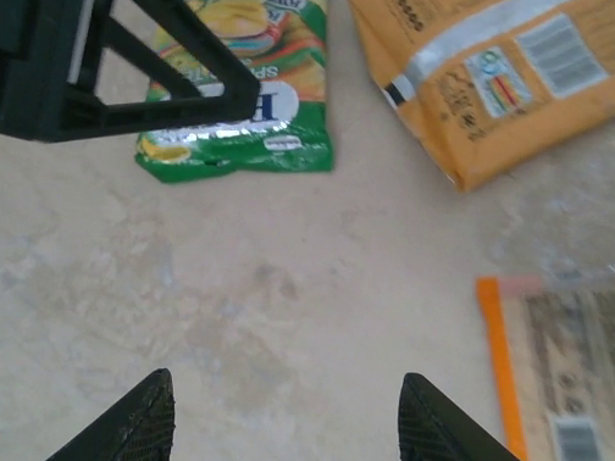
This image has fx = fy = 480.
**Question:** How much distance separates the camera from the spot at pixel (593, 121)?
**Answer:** 10.1 inches

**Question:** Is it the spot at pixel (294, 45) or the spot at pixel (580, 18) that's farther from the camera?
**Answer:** the spot at pixel (294, 45)

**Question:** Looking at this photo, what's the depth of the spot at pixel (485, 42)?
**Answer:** 10.8 inches

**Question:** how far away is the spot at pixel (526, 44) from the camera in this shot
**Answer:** 10.7 inches

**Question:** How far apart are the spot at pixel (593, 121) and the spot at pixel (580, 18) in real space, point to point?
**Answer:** 2.3 inches

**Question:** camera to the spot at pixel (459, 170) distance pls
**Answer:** 10.4 inches

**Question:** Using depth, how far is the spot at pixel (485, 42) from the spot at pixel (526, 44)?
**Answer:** 0.9 inches

